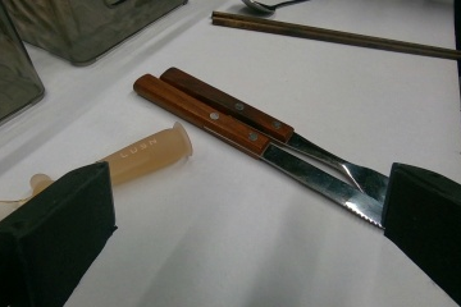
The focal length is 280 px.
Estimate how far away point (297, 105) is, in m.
0.20
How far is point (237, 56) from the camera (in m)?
0.23
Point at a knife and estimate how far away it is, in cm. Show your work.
Position in the image: (182, 105)
Endpoints: (256, 158), (268, 137)
Apparent size = sqrt((268 - 256)**2 + (158 - 137)**2) = 24 px
Physical size ~ 1.4 cm
Distance = focal length * physical size / apparent size = 280 * 1.4 / 24 = 16.3 cm
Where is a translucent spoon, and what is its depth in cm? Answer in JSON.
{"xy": [159, 150], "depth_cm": 14.8}
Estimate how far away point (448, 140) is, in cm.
19.4
